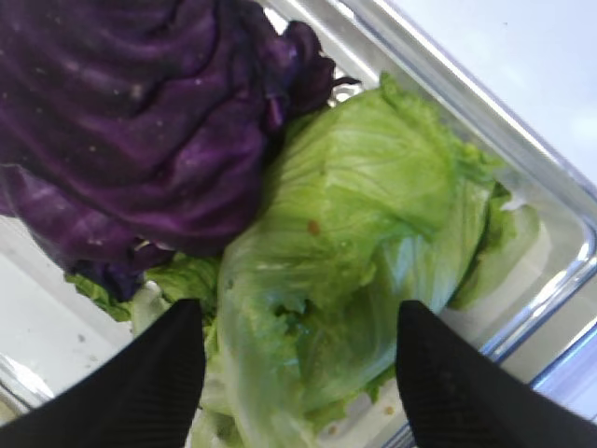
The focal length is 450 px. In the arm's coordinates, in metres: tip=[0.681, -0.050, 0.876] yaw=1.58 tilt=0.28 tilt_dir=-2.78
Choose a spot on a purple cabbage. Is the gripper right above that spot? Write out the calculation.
Purple cabbage: at (144, 107)
Where the gripper would land: (305, 313)
Offset right in the picture ≈ -0.037 m
Offset up in the picture ≈ 0.058 m
Picture right, in the arm's axes = (cos(yaw), sin(yaw)) = (cos(1.58), sin(1.58)) = (-0.009, 1.000)
Picture up, in the arm's axes = (-sin(yaw), cos(yaw)) = (-1.000, -0.009)
Move = offset right × picture right + offset up × picture up = -0.037 × (-0.009, 1.000) + 0.058 × (-1.000, -0.009) = (-0.058, -0.038) m
New position = tip + move = (0.681, -0.050) + (-0.058, -0.038) = (0.623, -0.088) m
Length of the move = √((-0.058)² + (-0.038)²) = 0.069 m
Lined up (within 0.02 m)? 0.069 ≥ 0.02, so no
